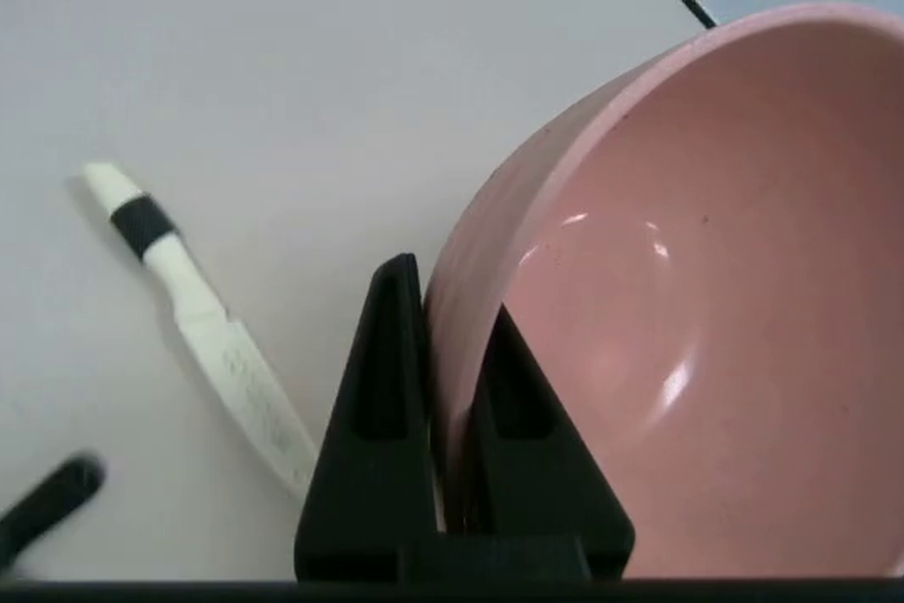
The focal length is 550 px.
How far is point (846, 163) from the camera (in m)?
0.133
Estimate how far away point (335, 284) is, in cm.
30.6
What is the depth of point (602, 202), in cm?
15.4
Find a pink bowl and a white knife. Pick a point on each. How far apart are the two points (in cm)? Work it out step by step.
Pink bowl: at (693, 234), depth: about 15.8 cm
White knife: at (215, 335), depth: about 26.7 cm
Gap in the image plane: about 17.5 cm
Depth gap = 26.7 - 15.8 = 10.9 cm
Total distance = sqrt(gap in the image plane^2 + depth gap^2) = sqrt(17.5^2 + 10.9^2) = 20.6 cm
